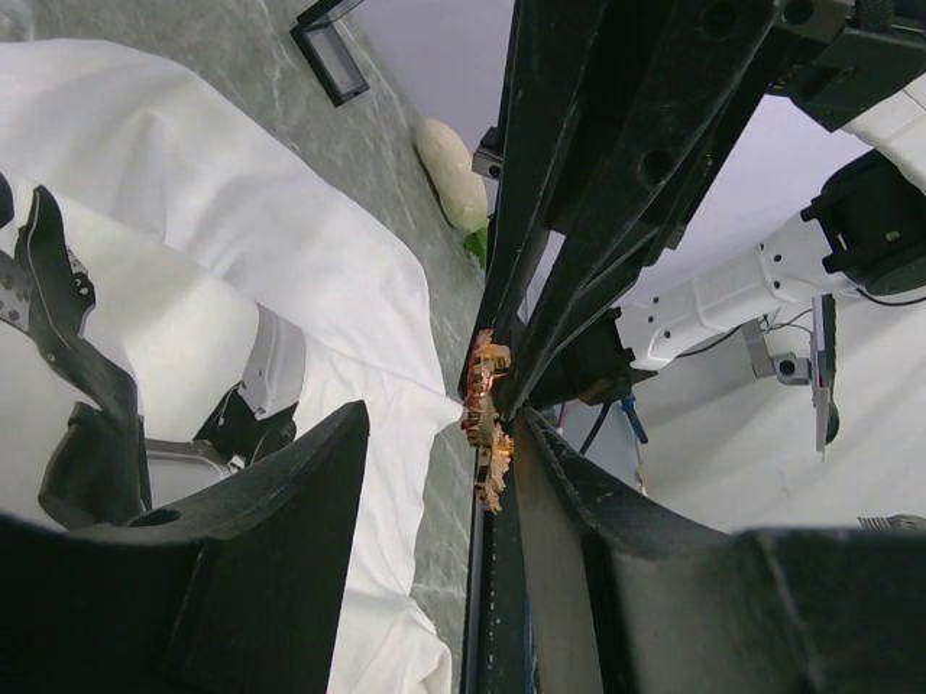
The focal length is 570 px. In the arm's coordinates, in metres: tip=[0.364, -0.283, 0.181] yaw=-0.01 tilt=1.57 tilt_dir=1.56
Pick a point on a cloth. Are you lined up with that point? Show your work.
Cloth: at (130, 138)
Where the gripper would land if lowered vertically: (108, 538)
Error right in the picture ≈ -0.072 m (measured in the arm's xy plane; from this camera angle, the point appears right of the landing spot)
Error up in the picture ≈ 0.186 m
Picture right, in the arm's axes = (cos(yaw), sin(yaw)) = (cos(-0.01), sin(-0.01)) = (1.000, -0.010)
Picture up, in the arm's axes = (-sin(yaw), cos(yaw)) = (0.010, 1.000)
Move = error right * picture right + error up * picture up = -0.072 * (1.000, -0.010) + 0.186 * (0.010, 1.000) = (-0.070, 0.187) m
New position = tip + move = (0.364, -0.283) + (-0.070, 0.187) = (0.294, -0.096) m
Distance to move = sqrt((-0.070)^2 + 0.187^2) = 0.200 m
Lined up (within 0.02 m)? 0.200 >= 0.02, so no
